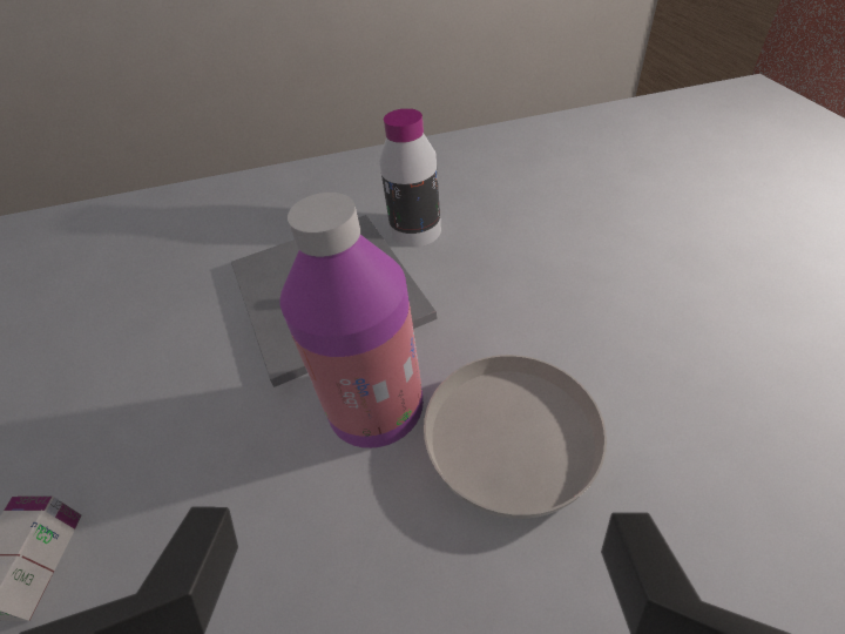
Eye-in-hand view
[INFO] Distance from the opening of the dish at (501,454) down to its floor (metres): 0.013
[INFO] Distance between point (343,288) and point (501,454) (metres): 0.143
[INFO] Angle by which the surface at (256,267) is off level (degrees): 0
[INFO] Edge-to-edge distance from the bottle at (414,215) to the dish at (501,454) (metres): 0.149
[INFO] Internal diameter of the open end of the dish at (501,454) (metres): 0.103
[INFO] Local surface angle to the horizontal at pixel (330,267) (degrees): 58
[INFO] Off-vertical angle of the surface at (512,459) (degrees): 90
